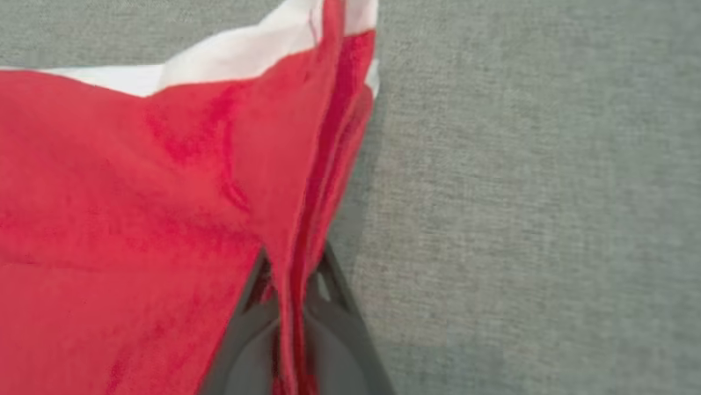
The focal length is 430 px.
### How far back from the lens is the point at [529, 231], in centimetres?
Approximately 13.6 cm

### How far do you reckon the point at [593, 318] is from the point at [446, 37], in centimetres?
Approximately 10.3 cm

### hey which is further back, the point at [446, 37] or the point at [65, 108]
The point at [446, 37]

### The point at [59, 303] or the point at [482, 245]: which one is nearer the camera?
The point at [59, 303]

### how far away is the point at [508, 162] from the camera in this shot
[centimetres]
Approximately 14.4 cm

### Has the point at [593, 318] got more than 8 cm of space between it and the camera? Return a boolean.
True

